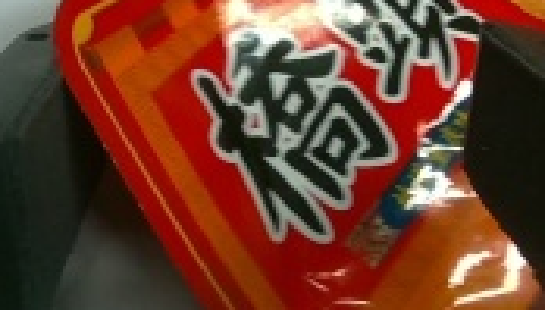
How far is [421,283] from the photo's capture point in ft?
0.347

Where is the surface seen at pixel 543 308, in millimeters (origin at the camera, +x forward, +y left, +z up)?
(108, -41, -23)

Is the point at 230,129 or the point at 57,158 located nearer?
the point at 57,158

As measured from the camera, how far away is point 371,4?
0.414 feet

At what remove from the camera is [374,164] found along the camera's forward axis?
11.4cm

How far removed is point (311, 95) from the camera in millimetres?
114

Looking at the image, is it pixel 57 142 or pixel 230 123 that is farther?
pixel 230 123

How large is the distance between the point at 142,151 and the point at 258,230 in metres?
0.021

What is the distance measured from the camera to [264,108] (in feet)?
0.358

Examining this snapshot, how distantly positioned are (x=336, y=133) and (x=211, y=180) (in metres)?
0.026

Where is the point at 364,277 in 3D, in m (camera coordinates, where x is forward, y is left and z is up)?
(0.105, -0.014, -0.018)

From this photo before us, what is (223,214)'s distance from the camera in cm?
9.7

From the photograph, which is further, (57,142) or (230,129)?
(230,129)

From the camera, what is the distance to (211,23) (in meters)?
0.108

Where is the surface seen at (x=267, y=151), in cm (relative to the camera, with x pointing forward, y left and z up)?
(10.7, 0.1, 0.1)

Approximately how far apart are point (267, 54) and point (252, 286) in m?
0.039

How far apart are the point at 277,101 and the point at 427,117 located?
0.029 meters

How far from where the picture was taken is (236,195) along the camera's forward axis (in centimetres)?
9.9

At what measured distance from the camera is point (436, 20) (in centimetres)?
13.1

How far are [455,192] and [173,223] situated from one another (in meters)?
0.050
